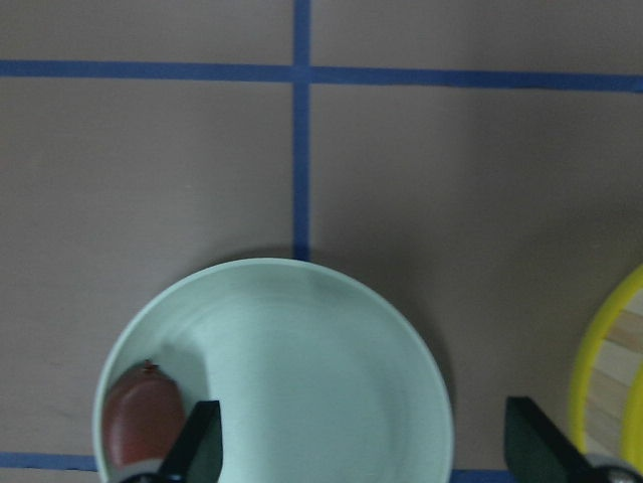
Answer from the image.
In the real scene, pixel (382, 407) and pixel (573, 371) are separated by 0.109 m, point to point.
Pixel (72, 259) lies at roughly 0.290 m from the camera.
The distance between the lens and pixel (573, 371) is 0.259 m.
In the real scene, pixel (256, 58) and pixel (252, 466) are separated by 0.239 m, point to point.
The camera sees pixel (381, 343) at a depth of 0.267 m.
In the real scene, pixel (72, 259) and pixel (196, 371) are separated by 0.108 m, point to point.
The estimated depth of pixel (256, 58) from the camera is 0.266 m.
